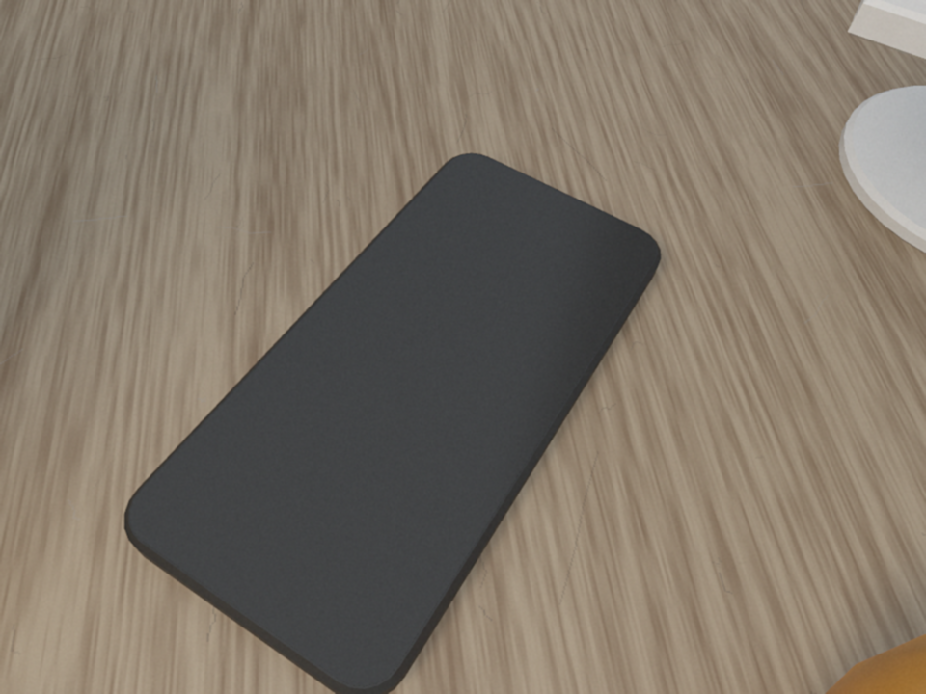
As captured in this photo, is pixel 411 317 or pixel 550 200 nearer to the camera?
pixel 411 317

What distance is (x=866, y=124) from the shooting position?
0.28 meters

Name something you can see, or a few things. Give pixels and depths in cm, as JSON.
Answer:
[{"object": "phone", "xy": [395, 423], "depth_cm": 19.8}]

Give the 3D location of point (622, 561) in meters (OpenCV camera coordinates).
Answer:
(0.040, 0.053, 0.190)

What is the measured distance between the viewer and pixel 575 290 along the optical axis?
226 mm

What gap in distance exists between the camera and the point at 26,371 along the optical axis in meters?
0.21

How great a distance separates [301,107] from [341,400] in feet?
0.42

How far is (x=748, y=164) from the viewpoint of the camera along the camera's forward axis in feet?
0.90

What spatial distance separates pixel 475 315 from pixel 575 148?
0.295 ft

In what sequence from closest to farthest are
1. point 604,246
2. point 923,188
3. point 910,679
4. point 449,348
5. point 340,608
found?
point 910,679 < point 340,608 < point 449,348 < point 604,246 < point 923,188

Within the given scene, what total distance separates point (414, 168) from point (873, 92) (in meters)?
0.19

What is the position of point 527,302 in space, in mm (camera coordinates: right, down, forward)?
(19, -13, 222)

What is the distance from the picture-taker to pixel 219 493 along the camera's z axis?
0.18 metres

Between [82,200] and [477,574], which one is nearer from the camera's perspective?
[477,574]

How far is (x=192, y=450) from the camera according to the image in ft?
0.62

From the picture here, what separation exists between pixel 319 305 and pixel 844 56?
245 mm

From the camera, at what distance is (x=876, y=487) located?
8.11 inches

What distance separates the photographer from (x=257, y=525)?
0.591 feet
